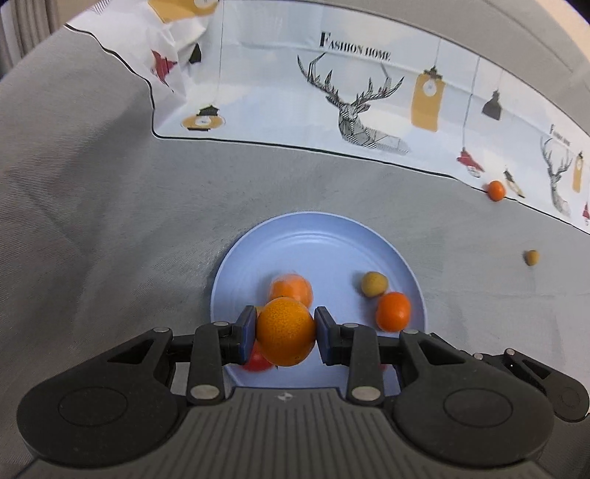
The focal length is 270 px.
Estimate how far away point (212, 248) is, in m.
0.254
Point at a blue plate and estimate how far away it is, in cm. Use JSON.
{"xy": [326, 248], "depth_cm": 27.1}
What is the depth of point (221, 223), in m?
0.272
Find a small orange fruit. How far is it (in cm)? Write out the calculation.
Pixel: (285, 326)
Opposite edges: (285, 297), (285, 366)
Apparent span = 366 − 297 = 69 px
Real span ≈ 3.5 cm
Depth = focal length × real span / apparent span = 270 × 3.5 / 69 = 13.7 cm
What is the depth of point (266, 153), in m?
0.342
